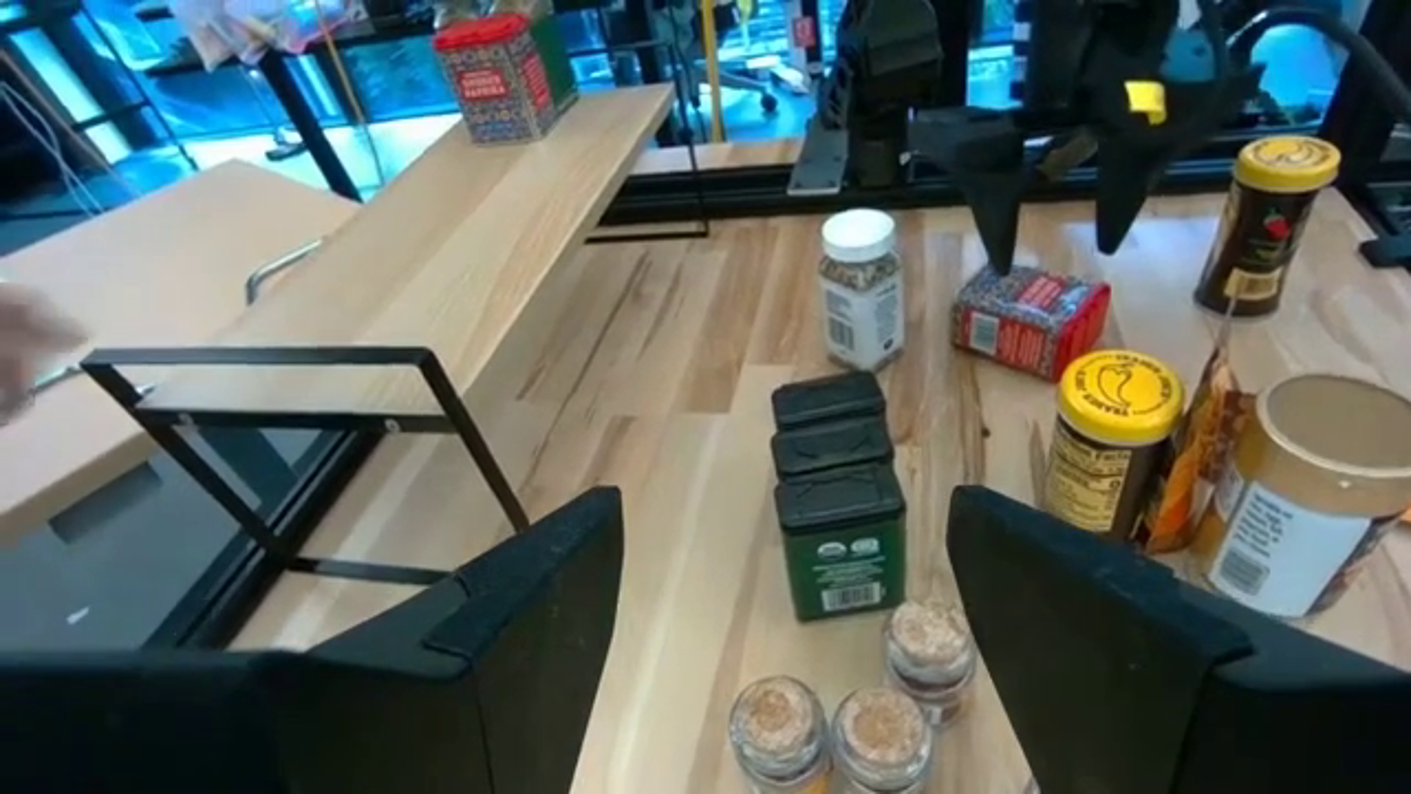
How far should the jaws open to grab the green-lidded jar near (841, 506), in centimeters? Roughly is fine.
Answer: 6 cm
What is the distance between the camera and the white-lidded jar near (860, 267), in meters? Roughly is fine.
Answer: 0.45 m
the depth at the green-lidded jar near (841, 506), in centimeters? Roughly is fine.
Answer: 32 cm
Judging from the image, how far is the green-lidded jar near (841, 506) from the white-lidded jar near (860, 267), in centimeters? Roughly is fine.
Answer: 19 cm
